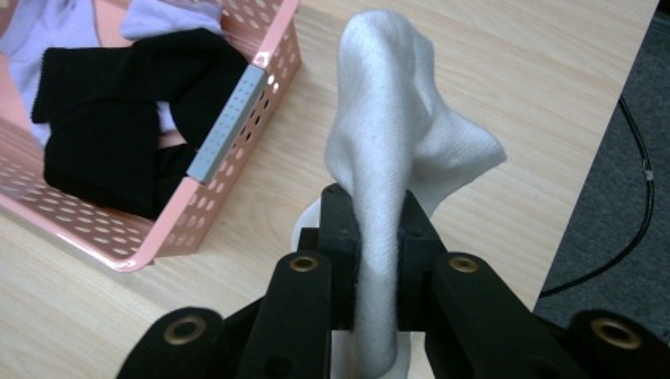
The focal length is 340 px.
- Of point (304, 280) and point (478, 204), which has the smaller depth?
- point (304, 280)
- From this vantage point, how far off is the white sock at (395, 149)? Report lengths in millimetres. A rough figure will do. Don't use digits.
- seventy-seven millimetres
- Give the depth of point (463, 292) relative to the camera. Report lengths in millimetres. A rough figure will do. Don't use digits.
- sixty-one millimetres
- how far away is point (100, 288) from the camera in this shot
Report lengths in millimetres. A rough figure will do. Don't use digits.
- two hundred seventy-four millimetres
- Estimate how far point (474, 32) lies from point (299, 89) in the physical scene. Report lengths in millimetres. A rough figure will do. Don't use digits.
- one hundred fifty-eight millimetres
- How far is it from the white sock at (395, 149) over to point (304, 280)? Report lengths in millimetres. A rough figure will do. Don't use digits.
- thirty-five millimetres
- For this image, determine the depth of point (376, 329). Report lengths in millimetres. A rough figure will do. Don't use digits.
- seventy-six millimetres
